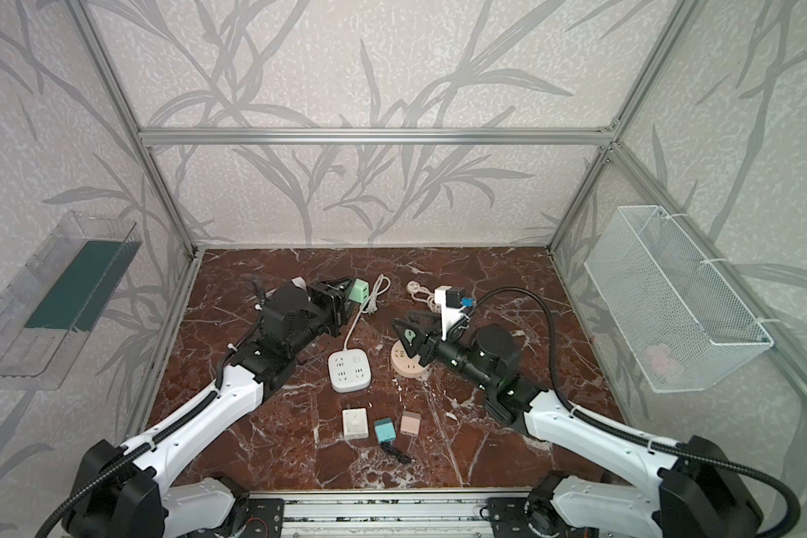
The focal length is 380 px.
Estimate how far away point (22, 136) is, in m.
0.655
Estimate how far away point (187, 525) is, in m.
0.549
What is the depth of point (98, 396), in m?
0.844
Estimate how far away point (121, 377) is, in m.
0.925
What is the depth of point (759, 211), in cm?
64.9
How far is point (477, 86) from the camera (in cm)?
90.0
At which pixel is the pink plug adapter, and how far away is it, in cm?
(410, 424), 86.2 cm
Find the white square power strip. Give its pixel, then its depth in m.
(350, 369), 0.935 m
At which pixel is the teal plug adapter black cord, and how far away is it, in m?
(384, 428), 0.854 m
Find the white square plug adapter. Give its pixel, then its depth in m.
(355, 422), 0.853 m
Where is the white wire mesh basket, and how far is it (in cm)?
(698, 339), 61.5 cm
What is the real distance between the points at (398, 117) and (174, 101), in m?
0.547
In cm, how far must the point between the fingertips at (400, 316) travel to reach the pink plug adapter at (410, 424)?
27.8
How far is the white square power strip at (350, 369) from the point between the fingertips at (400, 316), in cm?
25.5
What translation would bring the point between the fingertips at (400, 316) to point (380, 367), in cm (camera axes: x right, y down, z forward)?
-2.5, 15.0, 21.6
